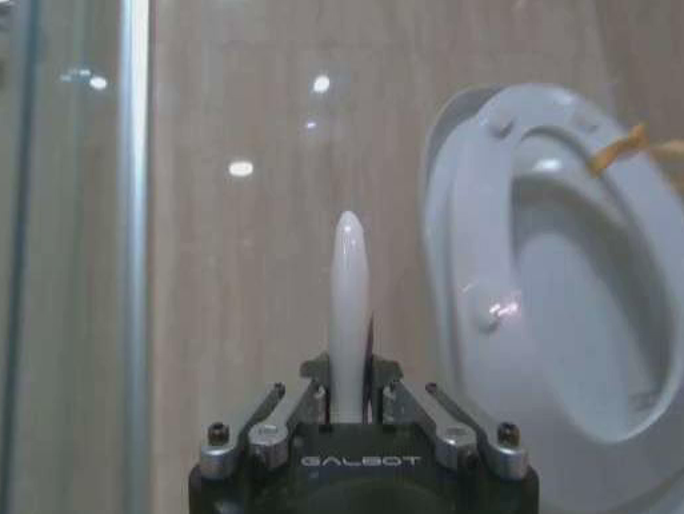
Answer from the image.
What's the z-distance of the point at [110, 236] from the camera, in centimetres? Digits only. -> 68.5
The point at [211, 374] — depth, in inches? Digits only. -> 26.2
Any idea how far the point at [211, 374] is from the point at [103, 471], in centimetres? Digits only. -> 17.4
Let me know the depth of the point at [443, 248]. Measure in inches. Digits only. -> 18.0
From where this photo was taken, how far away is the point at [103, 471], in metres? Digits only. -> 0.605
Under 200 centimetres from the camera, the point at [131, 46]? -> Yes.
